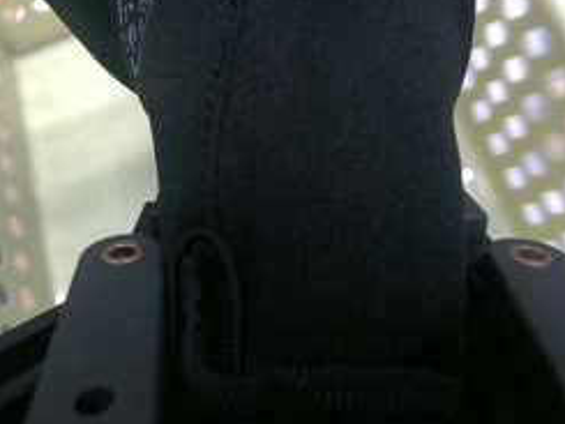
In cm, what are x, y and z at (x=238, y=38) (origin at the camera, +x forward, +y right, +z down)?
(7.7, -0.7, -2.7)

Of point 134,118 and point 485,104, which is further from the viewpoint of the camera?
point 134,118

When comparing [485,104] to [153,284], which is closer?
[153,284]

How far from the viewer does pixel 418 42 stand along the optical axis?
0.259ft

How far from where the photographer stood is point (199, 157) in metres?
0.08

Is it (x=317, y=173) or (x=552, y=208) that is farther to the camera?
(x=552, y=208)

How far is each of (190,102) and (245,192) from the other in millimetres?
17

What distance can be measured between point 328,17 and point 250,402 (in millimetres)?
58

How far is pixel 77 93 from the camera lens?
229 millimetres

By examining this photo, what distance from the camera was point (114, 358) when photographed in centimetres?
5.9

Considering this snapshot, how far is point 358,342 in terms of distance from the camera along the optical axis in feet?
0.24

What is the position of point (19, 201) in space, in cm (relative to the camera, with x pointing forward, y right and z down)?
(20.8, -11.2, -0.4)

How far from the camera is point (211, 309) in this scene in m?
0.07

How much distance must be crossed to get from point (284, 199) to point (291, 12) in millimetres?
30

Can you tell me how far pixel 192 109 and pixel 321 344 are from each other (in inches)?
1.59

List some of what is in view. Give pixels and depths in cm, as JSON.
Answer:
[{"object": "black glove", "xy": [319, 132], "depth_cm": 7.4}]

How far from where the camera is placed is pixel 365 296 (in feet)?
0.24

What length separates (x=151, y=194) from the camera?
0.21 meters
